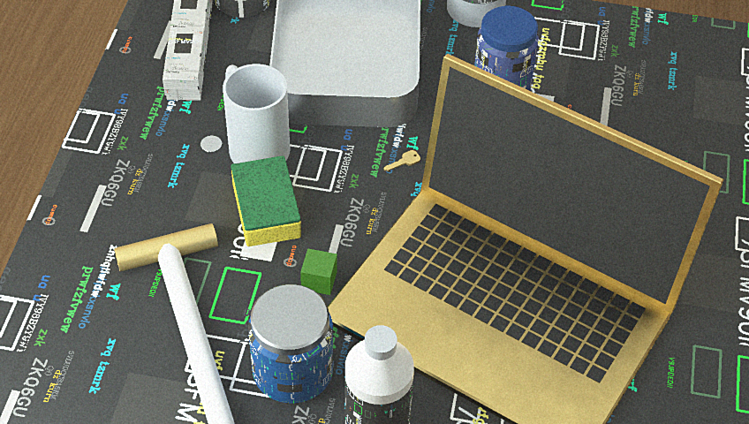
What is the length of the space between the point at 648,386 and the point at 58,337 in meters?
0.621

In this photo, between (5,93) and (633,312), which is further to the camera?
(5,93)

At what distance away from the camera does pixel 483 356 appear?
4.558ft

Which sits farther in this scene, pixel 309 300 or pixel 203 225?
pixel 203 225

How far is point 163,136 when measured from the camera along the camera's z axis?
1588mm

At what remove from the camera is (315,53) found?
167.5 centimetres

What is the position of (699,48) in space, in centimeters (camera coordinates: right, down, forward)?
(41.4, -20.9, 169.8)

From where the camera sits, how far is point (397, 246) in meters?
1.476

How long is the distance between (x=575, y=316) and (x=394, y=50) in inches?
17.70

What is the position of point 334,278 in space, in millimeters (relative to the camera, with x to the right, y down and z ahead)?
(-44, 73, 1456)

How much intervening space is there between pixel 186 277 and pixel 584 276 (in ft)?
1.418

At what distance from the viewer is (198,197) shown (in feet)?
5.021

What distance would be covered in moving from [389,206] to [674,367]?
1.200ft

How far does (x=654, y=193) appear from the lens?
1.346 metres

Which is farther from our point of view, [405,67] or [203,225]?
[405,67]

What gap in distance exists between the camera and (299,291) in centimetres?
132.5

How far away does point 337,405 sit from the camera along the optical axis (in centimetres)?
136.3
